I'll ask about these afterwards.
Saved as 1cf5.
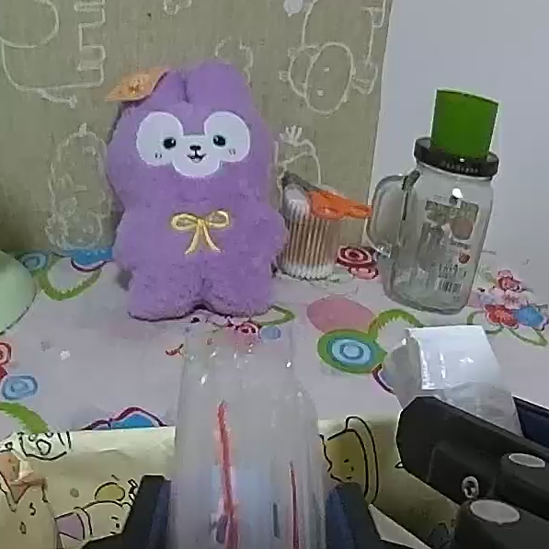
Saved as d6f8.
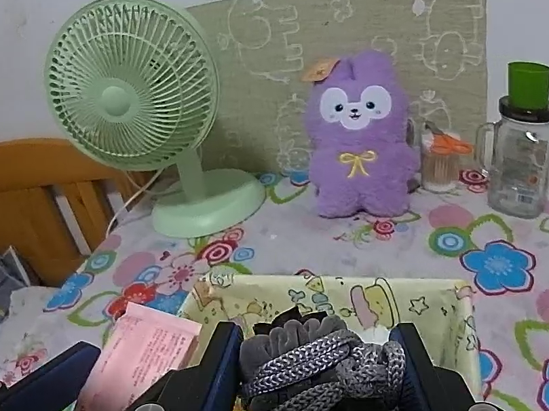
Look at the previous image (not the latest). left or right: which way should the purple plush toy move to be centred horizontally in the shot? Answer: Right.
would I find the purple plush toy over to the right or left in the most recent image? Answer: Right.
